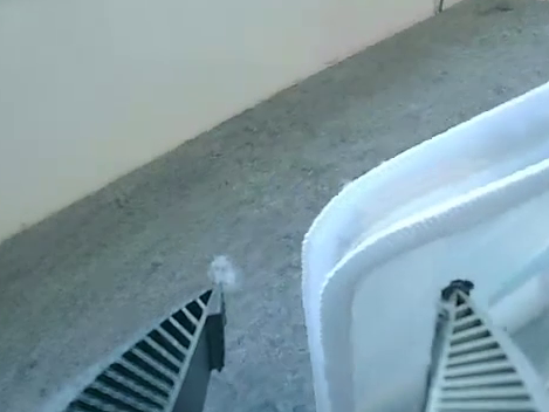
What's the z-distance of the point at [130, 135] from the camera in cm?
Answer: 56.4 centimeters
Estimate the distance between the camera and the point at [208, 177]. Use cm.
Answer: 53.2 centimeters
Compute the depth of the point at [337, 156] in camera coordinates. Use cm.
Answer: 51.8 centimeters
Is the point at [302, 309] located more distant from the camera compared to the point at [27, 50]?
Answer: no
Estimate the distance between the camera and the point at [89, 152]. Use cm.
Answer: 54.5 centimeters
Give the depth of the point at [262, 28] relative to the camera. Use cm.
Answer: 61.0 centimeters
